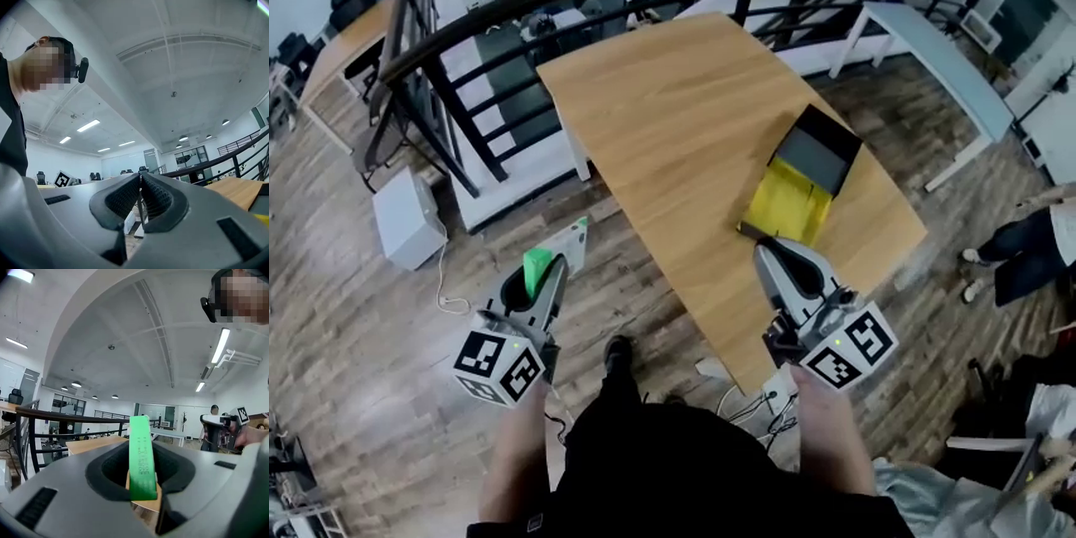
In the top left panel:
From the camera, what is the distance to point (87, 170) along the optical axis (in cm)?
608.6

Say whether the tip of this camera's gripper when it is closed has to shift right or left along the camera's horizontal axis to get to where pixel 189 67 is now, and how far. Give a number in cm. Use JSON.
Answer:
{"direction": "right", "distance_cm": 171.5}

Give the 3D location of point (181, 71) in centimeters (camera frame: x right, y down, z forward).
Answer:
(150.0, -206.6, 192.3)

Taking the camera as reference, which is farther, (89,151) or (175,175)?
(89,151)

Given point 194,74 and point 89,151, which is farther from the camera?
point 89,151

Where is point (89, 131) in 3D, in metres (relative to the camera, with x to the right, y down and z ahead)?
(-2.825, -0.177, 4.675)

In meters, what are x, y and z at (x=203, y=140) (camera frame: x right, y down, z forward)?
(5.971, 0.541, 5.465)

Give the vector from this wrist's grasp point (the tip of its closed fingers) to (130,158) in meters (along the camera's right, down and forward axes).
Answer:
(-0.328, 1.861, 6.101)

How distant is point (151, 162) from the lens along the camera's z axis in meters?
5.523

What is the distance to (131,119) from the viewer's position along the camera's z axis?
1766 millimetres

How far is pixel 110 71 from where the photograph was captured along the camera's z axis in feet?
3.647

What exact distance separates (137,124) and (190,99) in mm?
3019

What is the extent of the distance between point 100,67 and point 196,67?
295.8 centimetres

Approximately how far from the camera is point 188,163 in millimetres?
5656

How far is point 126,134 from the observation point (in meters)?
5.821

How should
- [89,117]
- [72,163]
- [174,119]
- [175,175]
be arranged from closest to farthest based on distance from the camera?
[175,175], [89,117], [174,119], [72,163]

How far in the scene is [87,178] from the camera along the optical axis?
5793mm

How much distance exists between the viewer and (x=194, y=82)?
221.0 cm

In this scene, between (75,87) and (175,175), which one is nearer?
(175,175)

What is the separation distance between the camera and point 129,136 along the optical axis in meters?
6.190

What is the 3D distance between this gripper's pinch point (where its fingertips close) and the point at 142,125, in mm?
2012

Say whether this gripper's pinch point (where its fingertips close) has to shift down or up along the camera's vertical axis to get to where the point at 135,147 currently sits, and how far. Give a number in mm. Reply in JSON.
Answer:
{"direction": "down", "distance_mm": 998}

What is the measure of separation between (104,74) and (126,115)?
0.846m

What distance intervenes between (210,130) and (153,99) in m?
6.337

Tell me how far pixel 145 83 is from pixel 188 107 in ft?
8.949

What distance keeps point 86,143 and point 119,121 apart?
3.914 m

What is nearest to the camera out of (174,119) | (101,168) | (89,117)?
(89,117)
